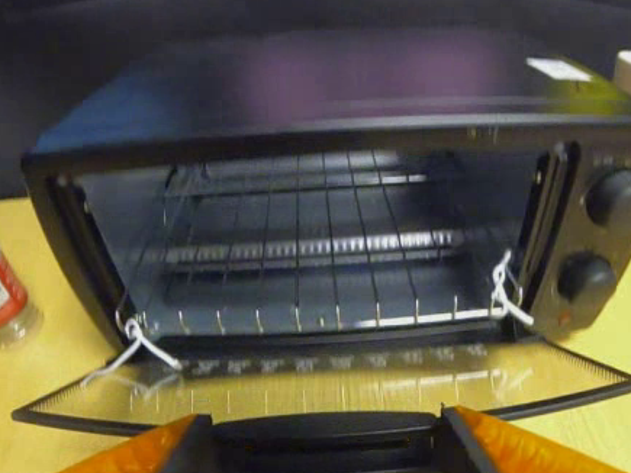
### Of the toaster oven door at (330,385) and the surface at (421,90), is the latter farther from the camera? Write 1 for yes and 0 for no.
0

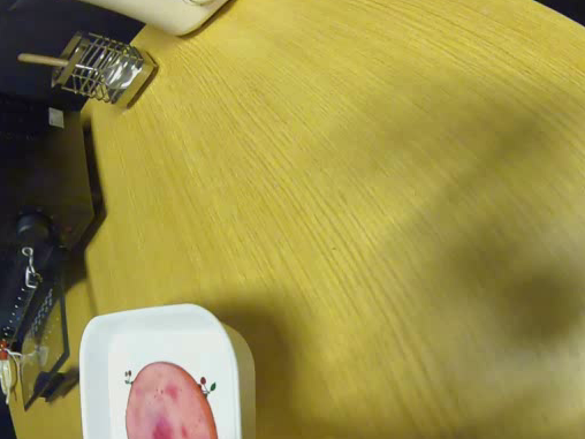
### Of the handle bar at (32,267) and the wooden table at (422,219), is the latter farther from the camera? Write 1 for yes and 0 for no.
0

